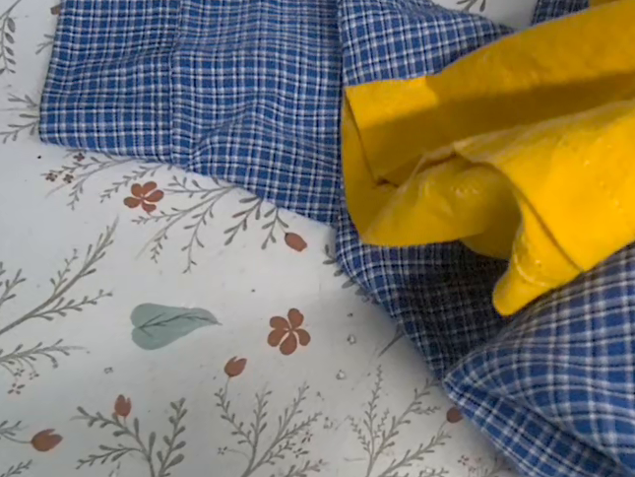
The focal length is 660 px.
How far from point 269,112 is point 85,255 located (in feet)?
0.30

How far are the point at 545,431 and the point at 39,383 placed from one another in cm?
17.7

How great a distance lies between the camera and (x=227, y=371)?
244mm

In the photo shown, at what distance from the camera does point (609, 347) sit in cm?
16.1

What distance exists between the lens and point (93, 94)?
0.29 meters

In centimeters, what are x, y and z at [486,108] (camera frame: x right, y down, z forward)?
(6.3, -4.3, 25.1)

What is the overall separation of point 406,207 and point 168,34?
0.15 metres

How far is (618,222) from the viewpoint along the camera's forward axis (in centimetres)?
16.8

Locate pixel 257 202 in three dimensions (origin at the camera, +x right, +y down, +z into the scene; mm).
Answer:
(-23, -12, 279)

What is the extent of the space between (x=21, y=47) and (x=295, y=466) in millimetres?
214

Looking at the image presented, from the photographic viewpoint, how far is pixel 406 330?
9.47 inches

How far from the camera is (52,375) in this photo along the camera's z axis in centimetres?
24.4

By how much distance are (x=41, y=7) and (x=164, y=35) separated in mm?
63

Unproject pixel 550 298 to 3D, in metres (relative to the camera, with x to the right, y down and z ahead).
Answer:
(0.065, 0.016, 0.179)

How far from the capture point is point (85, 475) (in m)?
0.23

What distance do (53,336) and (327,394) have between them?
10.4 cm

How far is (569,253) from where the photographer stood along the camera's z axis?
17.0 centimetres

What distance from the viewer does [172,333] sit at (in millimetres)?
251
